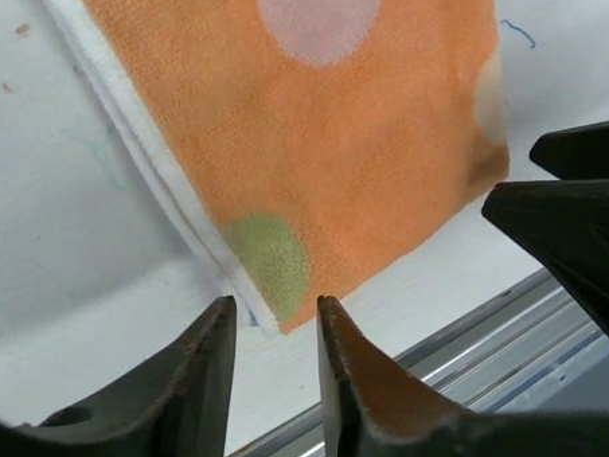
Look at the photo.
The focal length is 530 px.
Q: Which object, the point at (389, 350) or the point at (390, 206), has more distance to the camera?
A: point at (389, 350)
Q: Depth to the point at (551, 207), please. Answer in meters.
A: 0.160
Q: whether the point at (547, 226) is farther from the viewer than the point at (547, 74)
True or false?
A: false
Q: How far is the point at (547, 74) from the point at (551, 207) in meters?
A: 0.096
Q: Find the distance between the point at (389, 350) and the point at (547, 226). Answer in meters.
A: 0.115
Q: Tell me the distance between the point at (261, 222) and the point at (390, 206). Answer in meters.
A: 0.052
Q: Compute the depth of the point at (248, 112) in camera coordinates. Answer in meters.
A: 0.156
